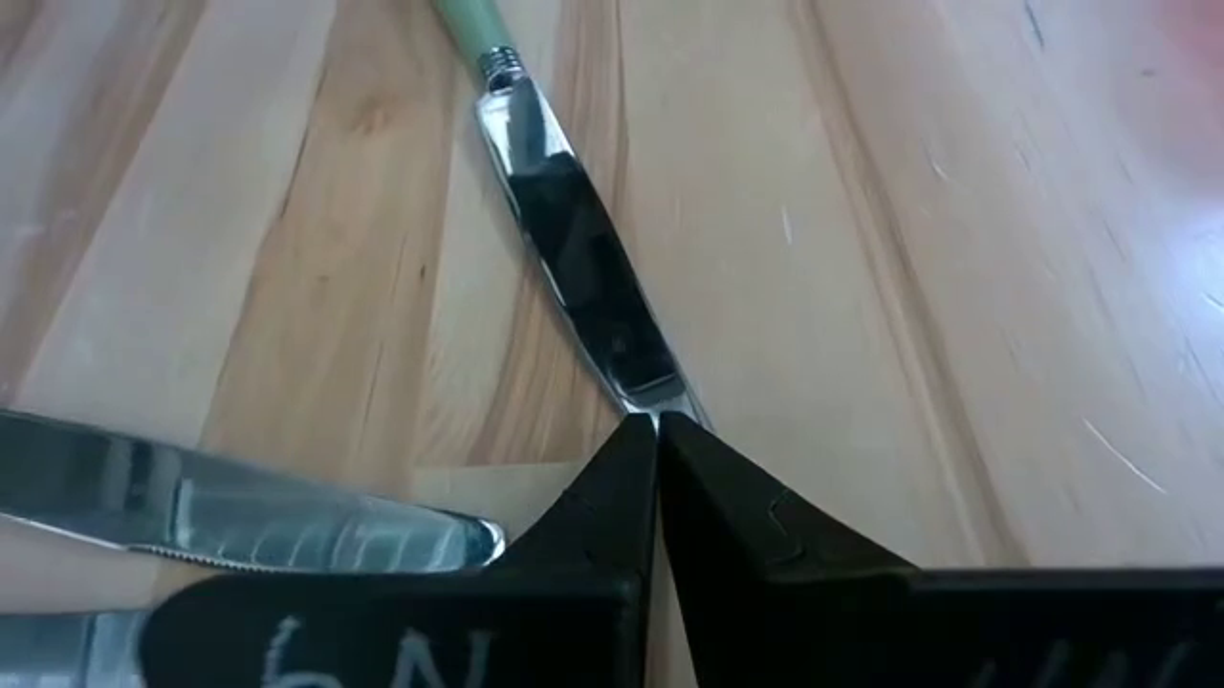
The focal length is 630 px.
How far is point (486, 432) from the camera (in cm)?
11.1
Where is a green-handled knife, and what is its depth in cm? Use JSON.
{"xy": [576, 251], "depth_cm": 12.2}
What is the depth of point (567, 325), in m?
0.119
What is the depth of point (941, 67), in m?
0.142
